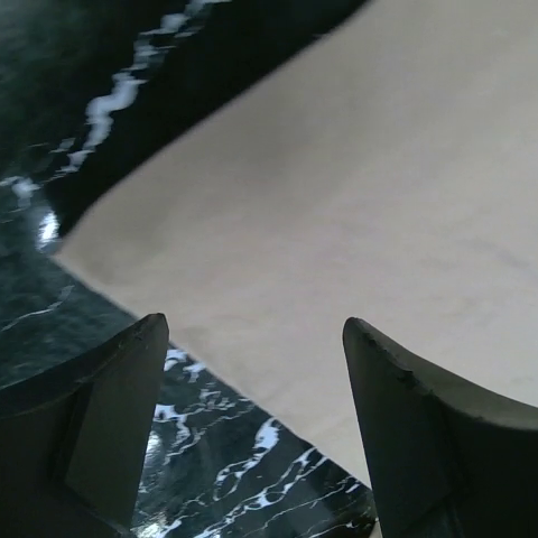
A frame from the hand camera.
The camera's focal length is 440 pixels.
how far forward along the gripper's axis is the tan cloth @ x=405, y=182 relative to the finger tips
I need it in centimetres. approximately 7.1 cm
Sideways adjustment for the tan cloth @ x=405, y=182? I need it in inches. 2.5 in right
